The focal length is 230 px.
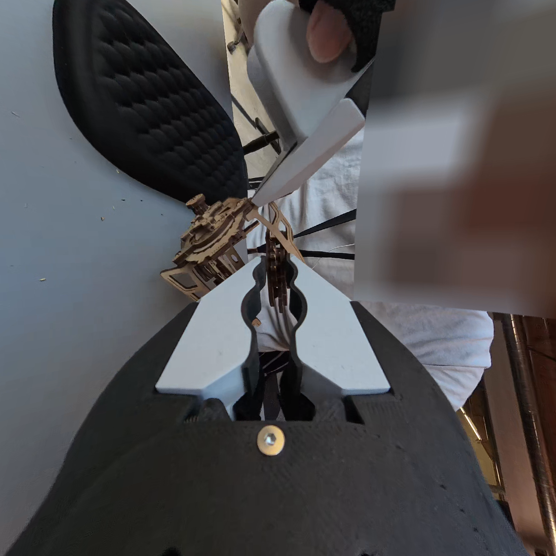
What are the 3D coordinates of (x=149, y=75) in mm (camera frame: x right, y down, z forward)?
(-93, -147, 170)

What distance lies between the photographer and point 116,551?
37 mm

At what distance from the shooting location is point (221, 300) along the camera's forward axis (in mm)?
97

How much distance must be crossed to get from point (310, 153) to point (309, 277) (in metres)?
0.059

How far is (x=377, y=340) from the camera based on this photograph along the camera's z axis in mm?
78

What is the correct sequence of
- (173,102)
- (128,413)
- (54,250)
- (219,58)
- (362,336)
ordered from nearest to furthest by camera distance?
(128,413) < (362,336) < (54,250) < (173,102) < (219,58)

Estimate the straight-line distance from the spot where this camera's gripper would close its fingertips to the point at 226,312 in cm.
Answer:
7.1

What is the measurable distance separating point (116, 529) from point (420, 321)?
14.10 inches

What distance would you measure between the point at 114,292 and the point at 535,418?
5.686 metres

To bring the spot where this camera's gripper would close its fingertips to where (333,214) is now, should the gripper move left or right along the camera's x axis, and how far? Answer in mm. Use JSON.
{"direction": "right", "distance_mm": 87}

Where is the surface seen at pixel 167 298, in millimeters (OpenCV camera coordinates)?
(-85, 16, 178)

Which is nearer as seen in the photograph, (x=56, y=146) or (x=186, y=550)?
(x=186, y=550)

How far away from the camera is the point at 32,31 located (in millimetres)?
124

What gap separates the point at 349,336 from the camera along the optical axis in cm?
7.9

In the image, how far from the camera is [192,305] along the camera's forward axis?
0.308ft

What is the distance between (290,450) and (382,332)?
0.050 meters

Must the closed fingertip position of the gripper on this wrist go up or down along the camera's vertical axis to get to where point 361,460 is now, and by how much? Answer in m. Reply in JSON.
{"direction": "down", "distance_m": 0.051}

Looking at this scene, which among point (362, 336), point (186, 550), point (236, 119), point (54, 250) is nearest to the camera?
point (186, 550)

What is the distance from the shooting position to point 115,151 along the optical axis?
0.484 ft

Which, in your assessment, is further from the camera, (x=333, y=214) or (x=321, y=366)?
(x=333, y=214)

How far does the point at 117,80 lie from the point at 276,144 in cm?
267.5

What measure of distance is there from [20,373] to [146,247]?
9.4cm

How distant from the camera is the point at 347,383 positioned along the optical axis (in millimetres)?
65

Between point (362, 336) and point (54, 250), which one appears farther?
point (54, 250)

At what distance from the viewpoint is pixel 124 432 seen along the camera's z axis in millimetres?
55

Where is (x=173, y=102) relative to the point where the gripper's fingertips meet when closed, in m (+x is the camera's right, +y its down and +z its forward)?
(-0.085, -0.128, 0.036)

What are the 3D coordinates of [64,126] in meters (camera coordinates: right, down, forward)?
(-0.120, -0.085, 0.132)
